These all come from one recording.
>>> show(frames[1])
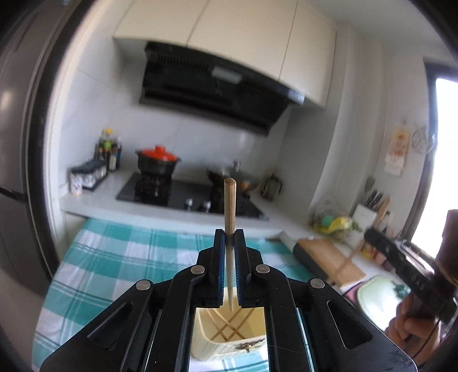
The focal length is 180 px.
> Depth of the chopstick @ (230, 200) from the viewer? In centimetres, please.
11.7 cm
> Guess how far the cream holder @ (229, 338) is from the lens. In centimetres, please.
26.3 cm
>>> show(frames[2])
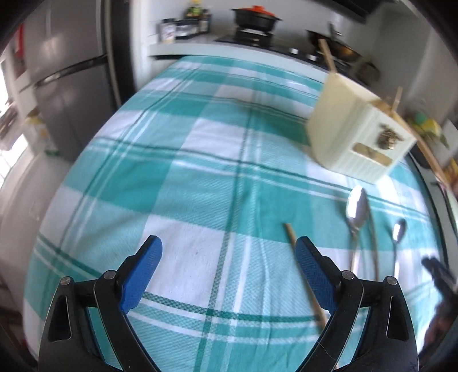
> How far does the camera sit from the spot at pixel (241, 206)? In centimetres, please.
18.6 cm
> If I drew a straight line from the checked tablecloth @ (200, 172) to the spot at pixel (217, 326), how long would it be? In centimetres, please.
16.3 cm
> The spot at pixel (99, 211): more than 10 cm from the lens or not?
Yes
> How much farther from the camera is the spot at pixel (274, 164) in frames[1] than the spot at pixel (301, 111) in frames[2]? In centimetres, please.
101.5 cm
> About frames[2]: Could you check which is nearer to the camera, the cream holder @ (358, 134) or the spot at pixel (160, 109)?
The cream holder @ (358, 134)
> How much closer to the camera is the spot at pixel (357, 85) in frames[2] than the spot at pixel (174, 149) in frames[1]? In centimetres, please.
89.2 cm
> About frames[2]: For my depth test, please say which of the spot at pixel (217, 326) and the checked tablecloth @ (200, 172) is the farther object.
The checked tablecloth @ (200, 172)
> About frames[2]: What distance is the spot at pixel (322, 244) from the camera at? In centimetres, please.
17.0 cm
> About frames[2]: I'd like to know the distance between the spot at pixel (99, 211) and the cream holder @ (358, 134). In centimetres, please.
32.7 cm
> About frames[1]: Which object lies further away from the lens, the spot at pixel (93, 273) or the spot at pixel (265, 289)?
The spot at pixel (93, 273)
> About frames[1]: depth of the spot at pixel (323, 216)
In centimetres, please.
89.6 cm
